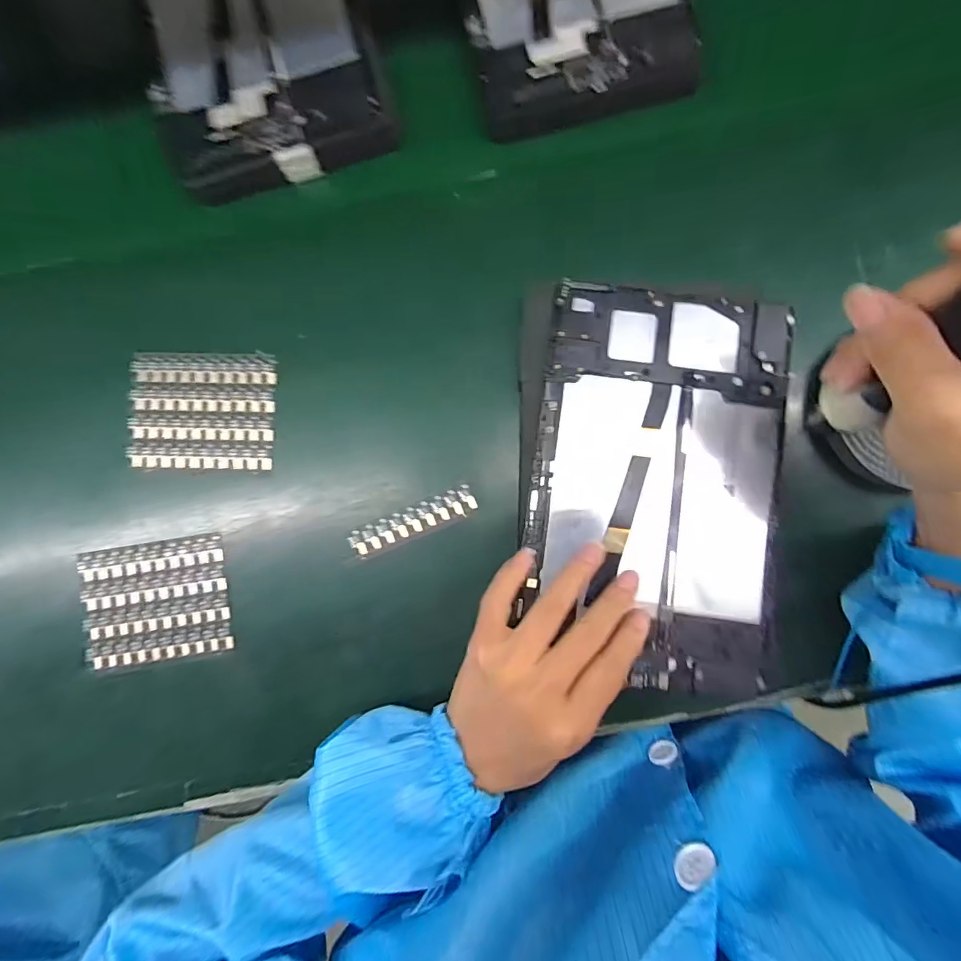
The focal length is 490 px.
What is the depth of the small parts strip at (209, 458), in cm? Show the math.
Opposite edges: (129, 460), (272, 460)
Actual span ~ 9.9 cm
Span in pixels = 272 - 129 = 143 px
Distance = focal length * actual span / span in pixels = 490 * 9.9 / 143 = 33.9 cm
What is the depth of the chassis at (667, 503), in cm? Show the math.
Opposite edges: (648, 287), (648, 690)
Actual span ~ 24.9 cm
Span in pixels = 690 - 287 = 403 px
Distance = focal length * actual span / span in pixels = 490 * 24.9 / 403 = 30.3 cm
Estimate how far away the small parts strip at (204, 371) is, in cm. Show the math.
Opposite edges: (130, 368), (277, 370)
Actual span ~ 10.2 cm
Span in pixels = sqrt((277 - 130)**2 + (370 - 368)**2) = 147 px
Distance = focal length * actual span / span in pixels = 490 * 10.2 / 147 = 34.0 cm
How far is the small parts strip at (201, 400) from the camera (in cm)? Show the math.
Opposite edges: (130, 400), (275, 402)
Actual span ~ 10.1 cm
Span in pixels = sqrt((275 - 130)**2 + (402 - 400)**2) = 145 px
Distance = focal length * actual span / span in pixels = 490 * 10.1 / 145 = 34.1 cm
